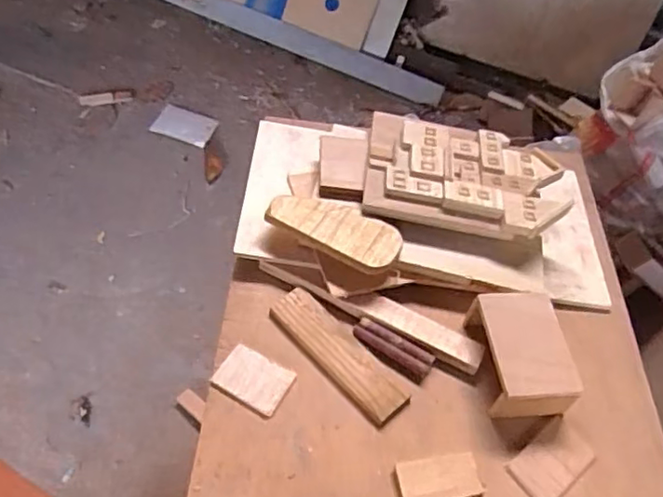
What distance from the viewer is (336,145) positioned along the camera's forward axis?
2.766 feet

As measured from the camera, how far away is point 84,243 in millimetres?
1663

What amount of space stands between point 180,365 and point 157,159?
706 mm

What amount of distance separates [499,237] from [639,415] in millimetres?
262

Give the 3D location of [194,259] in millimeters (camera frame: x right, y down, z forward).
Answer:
(-385, 30, 1670)

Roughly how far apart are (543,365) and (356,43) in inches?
72.70

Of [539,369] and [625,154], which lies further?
[625,154]

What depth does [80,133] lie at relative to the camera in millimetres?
1904

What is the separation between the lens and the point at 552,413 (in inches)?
27.00

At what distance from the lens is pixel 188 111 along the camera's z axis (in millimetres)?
2040

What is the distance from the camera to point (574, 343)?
0.746 m

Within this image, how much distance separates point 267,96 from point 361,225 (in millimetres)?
1499

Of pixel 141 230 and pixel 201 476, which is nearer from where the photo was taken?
pixel 201 476

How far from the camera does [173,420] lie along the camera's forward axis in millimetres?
1419

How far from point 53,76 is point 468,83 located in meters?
1.470

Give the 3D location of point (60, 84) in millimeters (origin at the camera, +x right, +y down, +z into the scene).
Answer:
(-913, -554, 2009)

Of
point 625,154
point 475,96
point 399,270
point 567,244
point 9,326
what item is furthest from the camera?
point 475,96

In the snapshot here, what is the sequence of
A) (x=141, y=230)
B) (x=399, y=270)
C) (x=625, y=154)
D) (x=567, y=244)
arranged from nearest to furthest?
(x=399, y=270), (x=567, y=244), (x=625, y=154), (x=141, y=230)

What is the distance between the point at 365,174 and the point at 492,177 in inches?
6.74

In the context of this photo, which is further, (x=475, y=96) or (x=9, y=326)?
(x=475, y=96)

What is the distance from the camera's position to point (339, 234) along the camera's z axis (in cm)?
74.1

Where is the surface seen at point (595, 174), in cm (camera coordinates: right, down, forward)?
(61.2, -17.2, 139.2)

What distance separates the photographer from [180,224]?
1741 millimetres
